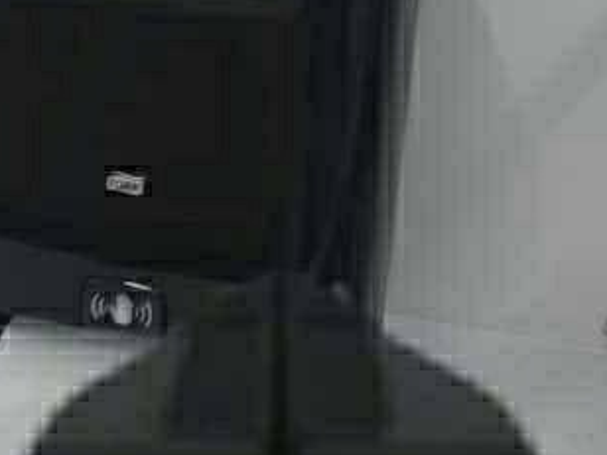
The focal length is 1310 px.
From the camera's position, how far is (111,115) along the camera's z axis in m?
0.781

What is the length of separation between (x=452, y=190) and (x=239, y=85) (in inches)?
8.91

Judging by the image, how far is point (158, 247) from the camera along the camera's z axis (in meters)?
0.801

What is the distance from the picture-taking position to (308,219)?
788mm

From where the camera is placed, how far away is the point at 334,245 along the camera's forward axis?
800 mm

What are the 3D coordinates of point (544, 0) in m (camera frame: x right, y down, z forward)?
(0.160, -0.150, 0.873)

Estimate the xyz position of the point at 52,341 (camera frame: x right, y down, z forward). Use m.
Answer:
(-0.164, 0.075, 0.853)

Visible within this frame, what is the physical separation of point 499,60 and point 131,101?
26.5 cm

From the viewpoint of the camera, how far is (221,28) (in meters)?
0.750

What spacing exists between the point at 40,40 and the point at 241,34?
124 millimetres

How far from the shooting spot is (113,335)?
0.854m

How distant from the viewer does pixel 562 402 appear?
95.5cm

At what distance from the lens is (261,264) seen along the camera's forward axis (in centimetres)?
78.5

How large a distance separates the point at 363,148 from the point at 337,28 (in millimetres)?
78

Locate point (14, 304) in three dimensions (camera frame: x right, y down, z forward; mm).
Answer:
(-186, 50, 842)

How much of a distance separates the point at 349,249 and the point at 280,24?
0.148 meters

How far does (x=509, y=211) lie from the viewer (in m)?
0.924

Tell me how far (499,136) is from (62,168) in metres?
0.304
